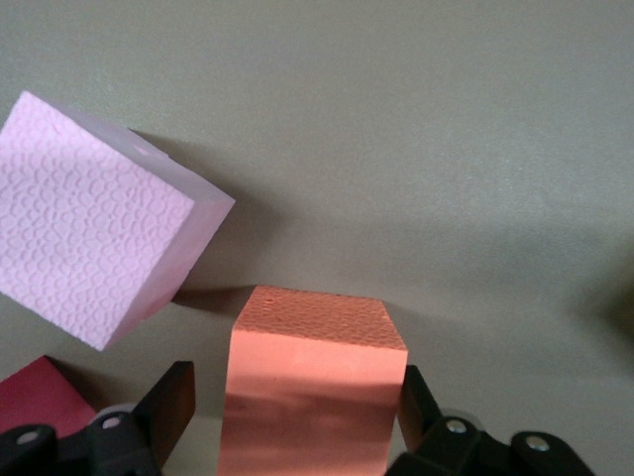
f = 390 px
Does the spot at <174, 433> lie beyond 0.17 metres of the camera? No.
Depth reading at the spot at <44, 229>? 0.116 metres.
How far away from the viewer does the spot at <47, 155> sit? 0.113 metres.
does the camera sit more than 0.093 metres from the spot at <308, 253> Yes.
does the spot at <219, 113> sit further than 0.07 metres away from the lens Yes.
